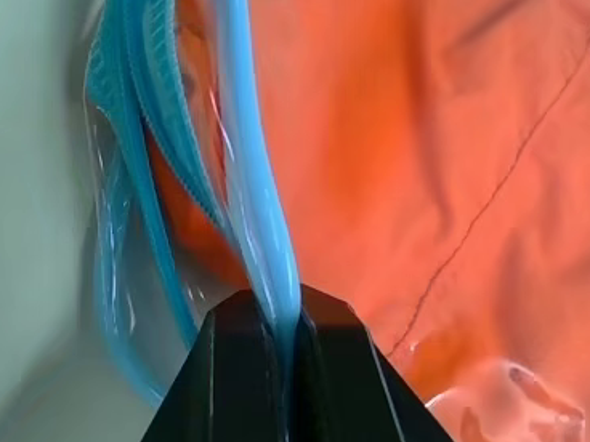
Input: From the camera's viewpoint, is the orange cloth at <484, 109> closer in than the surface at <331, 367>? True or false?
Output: false
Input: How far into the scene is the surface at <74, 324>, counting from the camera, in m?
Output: 0.106 m
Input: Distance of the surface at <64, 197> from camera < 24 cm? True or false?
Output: true
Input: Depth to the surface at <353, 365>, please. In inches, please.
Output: 2.8 in
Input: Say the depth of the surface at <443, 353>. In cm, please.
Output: 12.7 cm
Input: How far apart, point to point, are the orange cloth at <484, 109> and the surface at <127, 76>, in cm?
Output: 8.8 cm
